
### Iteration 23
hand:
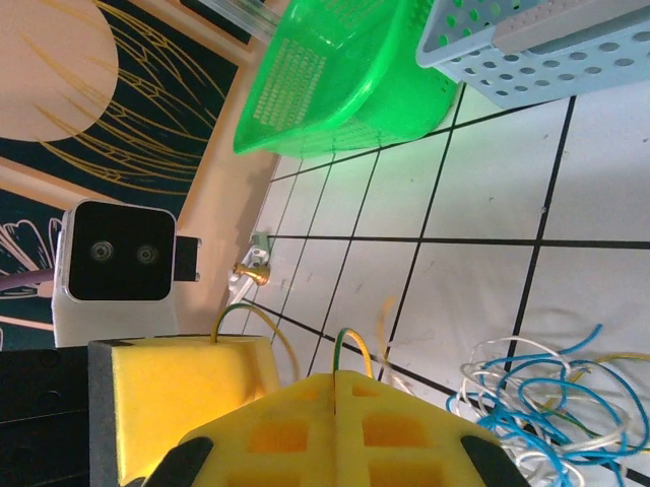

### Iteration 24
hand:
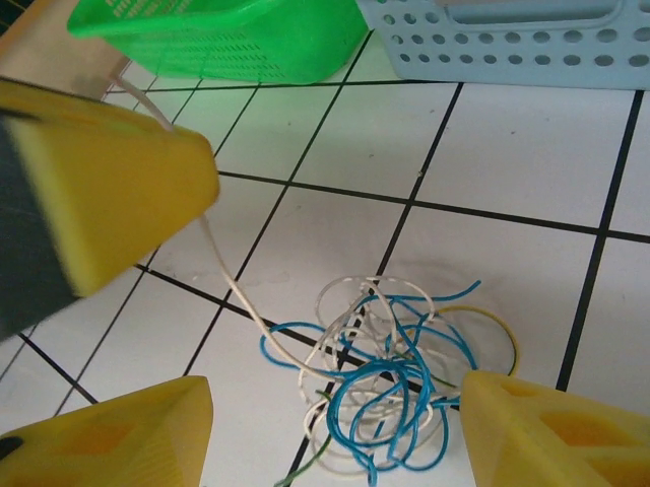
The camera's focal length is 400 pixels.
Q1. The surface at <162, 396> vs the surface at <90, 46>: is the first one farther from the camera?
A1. No.

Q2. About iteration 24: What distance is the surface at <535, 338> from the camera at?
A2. About 7.1 inches.

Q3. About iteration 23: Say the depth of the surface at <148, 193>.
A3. About 26.3 inches.

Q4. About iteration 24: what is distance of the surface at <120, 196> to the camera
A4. About 3.1 inches.

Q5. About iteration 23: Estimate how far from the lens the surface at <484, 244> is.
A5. About 10.5 inches.

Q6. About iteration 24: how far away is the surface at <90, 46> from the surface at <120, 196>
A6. About 26.3 inches.

